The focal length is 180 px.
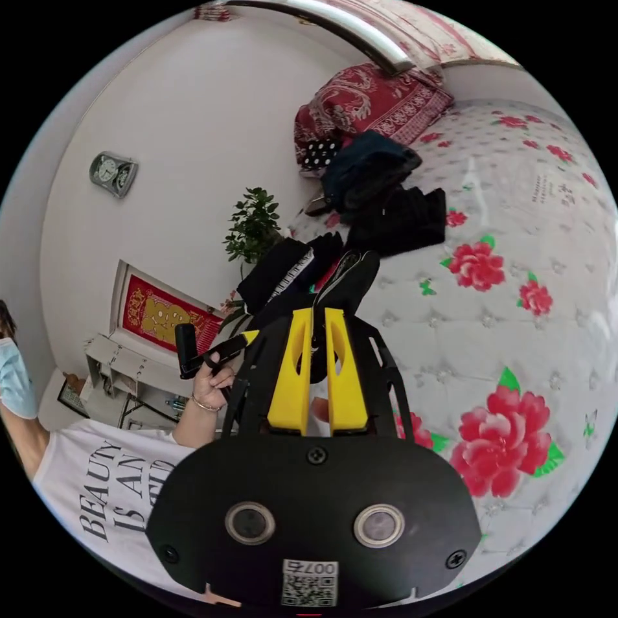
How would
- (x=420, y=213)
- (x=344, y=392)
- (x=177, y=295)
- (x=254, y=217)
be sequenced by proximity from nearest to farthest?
(x=344, y=392)
(x=420, y=213)
(x=254, y=217)
(x=177, y=295)

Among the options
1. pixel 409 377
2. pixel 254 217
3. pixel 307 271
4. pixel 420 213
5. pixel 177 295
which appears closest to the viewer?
pixel 409 377

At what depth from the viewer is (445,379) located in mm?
300

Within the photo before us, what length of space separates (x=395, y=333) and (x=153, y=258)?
5.848 ft

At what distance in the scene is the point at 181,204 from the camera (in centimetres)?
107.1

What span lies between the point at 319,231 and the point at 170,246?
3.971 feet

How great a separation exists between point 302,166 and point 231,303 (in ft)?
4.142

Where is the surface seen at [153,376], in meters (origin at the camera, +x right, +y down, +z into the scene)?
(-1.794, 0.752, 1.544)

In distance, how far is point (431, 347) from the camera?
1.167ft

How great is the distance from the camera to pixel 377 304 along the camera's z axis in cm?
53.2

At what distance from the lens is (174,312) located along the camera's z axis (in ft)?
5.590

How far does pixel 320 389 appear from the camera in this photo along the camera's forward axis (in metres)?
0.523

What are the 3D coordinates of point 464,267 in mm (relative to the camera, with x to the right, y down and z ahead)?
(400, -109, 362)

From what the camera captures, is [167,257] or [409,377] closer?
[409,377]

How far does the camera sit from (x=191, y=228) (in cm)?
121.1

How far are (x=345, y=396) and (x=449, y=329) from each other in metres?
0.411

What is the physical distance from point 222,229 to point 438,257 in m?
1.488

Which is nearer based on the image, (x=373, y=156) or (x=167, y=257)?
(x=373, y=156)

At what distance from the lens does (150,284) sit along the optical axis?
1435 mm

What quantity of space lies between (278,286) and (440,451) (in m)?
0.742

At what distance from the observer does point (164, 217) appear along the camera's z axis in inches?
41.53

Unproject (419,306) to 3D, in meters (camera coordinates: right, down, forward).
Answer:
(0.288, -0.008, 0.424)
